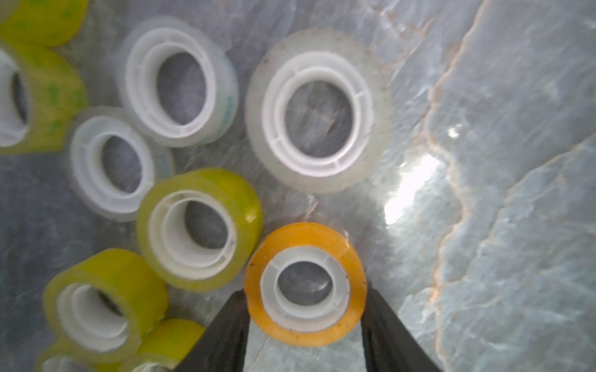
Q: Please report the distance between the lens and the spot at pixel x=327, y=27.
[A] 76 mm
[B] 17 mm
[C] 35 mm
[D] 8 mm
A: [A] 76 mm
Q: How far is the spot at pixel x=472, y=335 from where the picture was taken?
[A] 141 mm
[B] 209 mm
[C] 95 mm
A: [C] 95 mm
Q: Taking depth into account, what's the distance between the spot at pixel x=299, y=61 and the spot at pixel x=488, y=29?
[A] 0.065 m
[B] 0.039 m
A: [A] 0.065 m
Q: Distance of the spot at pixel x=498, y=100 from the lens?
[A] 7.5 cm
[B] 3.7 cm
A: [A] 7.5 cm
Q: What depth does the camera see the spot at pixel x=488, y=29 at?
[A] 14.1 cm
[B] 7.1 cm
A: [B] 7.1 cm
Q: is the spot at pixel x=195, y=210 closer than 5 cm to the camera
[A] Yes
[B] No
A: [B] No
